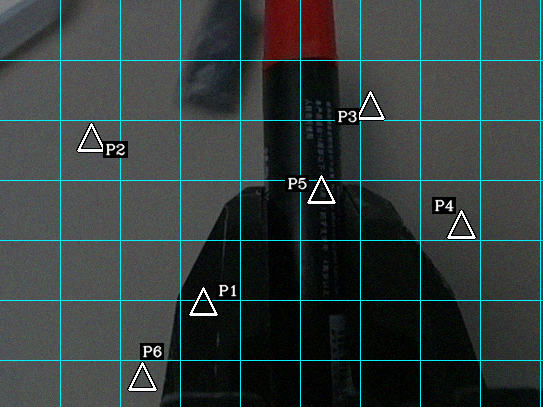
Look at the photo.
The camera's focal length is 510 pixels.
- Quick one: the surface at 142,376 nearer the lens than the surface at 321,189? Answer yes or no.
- no
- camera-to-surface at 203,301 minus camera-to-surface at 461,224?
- Estimated -10.7cm.
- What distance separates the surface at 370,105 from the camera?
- Somewhere near 19.8cm.
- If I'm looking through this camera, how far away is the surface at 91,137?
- 19.1cm, roughly.
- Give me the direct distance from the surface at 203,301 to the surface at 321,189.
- Around 3.7cm.
